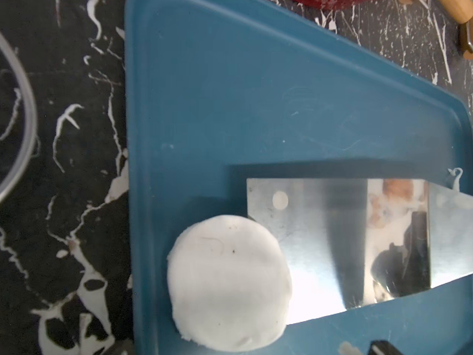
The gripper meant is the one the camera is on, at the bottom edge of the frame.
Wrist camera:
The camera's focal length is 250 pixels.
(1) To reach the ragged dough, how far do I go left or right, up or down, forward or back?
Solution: 1.0 cm left, 1.4 cm up and 2.3 cm forward
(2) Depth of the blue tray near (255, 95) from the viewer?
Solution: 14.7 cm
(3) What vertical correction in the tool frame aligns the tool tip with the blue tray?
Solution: 7.8 cm up
